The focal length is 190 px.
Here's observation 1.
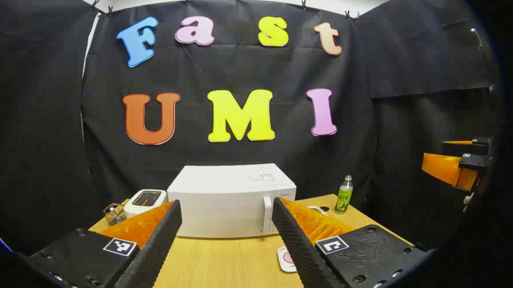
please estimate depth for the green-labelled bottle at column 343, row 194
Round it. The depth is 68 centimeters.
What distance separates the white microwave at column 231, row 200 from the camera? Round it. The depth is 51 centimeters.
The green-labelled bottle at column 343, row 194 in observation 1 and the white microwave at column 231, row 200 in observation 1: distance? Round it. Estimated: 46 centimeters.
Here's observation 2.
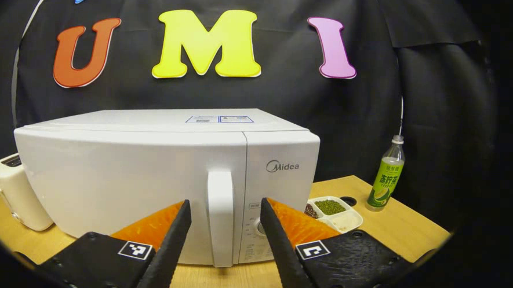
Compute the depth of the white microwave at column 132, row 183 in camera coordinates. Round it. It's about 13 centimeters away.
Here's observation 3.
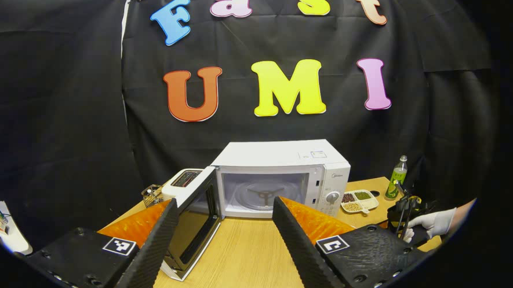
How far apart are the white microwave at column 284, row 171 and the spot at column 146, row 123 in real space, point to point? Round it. About 72 centimeters, straight-line.
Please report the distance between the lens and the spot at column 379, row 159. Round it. 84 centimeters.
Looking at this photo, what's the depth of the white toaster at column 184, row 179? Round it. Depth: 57 centimeters.
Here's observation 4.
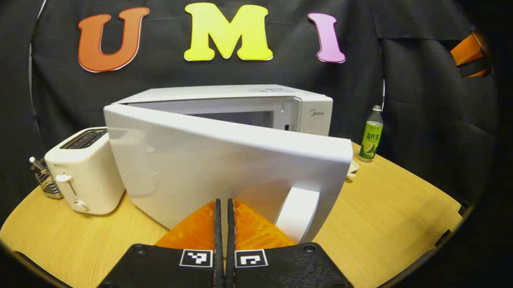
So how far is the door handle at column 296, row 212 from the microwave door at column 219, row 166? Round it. Looks like 7 centimeters.
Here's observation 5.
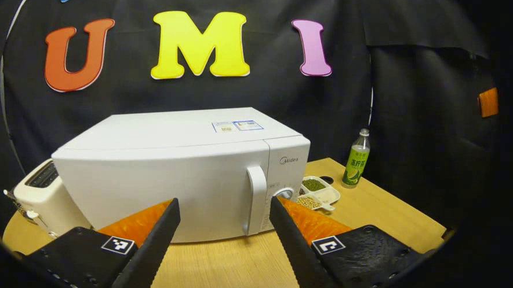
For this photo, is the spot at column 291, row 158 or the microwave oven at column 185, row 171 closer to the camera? the microwave oven at column 185, row 171
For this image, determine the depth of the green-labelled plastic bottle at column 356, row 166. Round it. Maybe 48 centimeters.
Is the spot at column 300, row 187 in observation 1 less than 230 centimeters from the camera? yep
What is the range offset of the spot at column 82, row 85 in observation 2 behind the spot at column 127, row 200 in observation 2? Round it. By about 22 centimeters.
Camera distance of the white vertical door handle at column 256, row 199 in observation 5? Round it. 25 centimeters, roughly.
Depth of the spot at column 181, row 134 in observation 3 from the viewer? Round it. 83 centimeters, roughly.
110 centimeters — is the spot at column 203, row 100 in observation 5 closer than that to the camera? yep
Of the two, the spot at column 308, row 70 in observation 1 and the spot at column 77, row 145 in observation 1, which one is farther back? I think the spot at column 308, row 70 in observation 1.
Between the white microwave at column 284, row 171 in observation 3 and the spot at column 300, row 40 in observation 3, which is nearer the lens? Looks like the white microwave at column 284, row 171 in observation 3.
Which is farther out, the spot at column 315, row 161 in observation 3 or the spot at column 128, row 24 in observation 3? The spot at column 128, row 24 in observation 3 lies farther out.
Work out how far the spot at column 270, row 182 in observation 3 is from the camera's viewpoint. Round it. It's about 69 centimeters away.
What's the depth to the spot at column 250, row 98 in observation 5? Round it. 63 centimeters from the camera.
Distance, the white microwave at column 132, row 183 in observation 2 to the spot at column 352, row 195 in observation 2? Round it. The distance is about 49 centimeters.
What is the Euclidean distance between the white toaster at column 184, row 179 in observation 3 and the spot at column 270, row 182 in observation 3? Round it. Looks like 31 centimeters.
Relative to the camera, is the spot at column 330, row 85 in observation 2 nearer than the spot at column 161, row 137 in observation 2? nope
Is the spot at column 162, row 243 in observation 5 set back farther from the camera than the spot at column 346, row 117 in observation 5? nope
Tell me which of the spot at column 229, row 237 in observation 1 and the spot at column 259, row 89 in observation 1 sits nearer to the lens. The spot at column 229, row 237 in observation 1.
